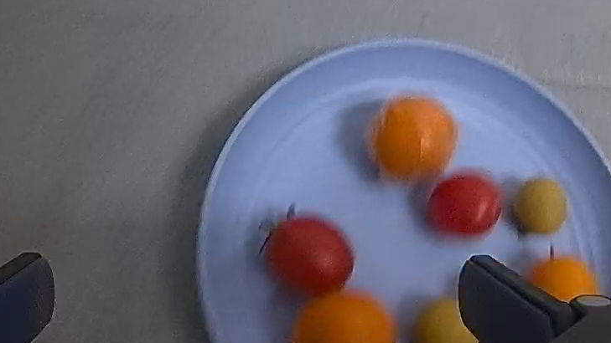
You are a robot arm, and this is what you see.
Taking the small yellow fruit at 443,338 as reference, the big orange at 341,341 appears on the left side in the photo.
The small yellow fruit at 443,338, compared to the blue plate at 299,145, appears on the right side in the image.
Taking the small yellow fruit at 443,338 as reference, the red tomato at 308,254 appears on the left side in the photo.
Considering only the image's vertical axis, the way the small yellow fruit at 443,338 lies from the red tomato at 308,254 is down.
